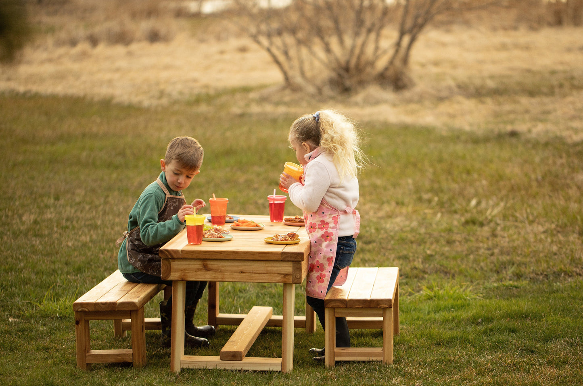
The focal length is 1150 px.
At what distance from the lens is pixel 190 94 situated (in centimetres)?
3897

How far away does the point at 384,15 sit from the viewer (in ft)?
125

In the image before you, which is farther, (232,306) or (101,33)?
(101,33)

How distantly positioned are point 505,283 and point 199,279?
4855mm

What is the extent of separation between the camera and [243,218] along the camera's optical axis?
8625mm

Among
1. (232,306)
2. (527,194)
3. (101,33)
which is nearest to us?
(232,306)

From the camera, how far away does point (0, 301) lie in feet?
32.2

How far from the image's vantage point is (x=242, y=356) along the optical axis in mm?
7355

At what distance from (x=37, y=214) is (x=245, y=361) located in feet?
27.7

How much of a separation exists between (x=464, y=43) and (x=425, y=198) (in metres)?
36.8

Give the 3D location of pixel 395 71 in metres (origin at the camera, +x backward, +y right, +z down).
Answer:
(-40.19, 3.66, -4.25)

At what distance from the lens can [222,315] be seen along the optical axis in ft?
30.5

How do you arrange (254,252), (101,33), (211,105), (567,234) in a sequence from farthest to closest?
(101,33)
(211,105)
(567,234)
(254,252)

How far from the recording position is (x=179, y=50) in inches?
2196

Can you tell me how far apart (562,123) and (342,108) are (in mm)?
8767

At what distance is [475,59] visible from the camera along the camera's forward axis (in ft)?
153

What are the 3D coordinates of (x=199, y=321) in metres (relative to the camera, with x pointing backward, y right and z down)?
(-9.58, -0.77, 1.07)

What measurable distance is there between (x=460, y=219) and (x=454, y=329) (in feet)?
22.1

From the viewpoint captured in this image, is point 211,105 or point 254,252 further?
point 211,105

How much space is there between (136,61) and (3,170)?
104 ft

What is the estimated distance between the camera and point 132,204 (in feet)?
55.3

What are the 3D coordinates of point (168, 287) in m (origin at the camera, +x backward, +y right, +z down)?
(-8.52, -0.91, 0.71)

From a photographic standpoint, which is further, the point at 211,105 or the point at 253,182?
the point at 211,105
